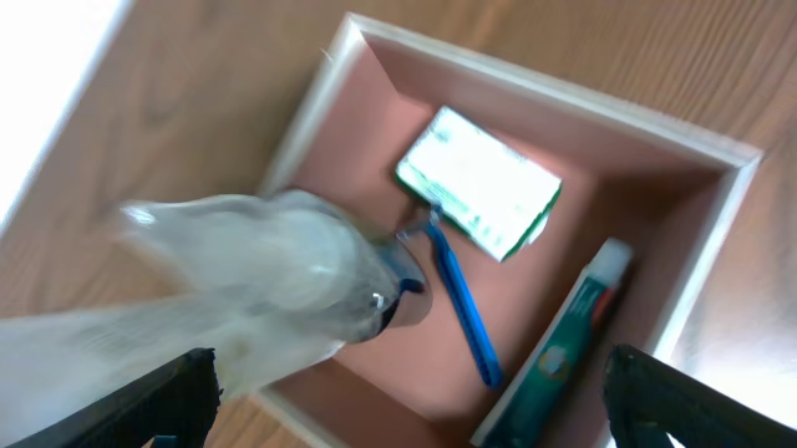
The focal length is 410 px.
What depth would a depth sensor at the camera report for the blue razor at [461, 299]?
(a) 25.6 cm
(b) 12.9 cm
(a) 25.6 cm
Is the gap between the fingertips and the toothpaste tube at [567, 355] smaller than 13 cm?
(a) Yes
(b) No
(b) No
I'd like the distance from the camera to the green-and-white soap packet at [480, 183].
(a) 56.3 cm
(b) 36.8 cm
(c) 24.1 cm
(d) 85.9 cm
(c) 24.1 cm
For the blue razor at [461, 299], what's the left/right correction for the gripper?
(a) right by 3.8 cm
(b) left by 3.8 cm
(a) right by 3.8 cm
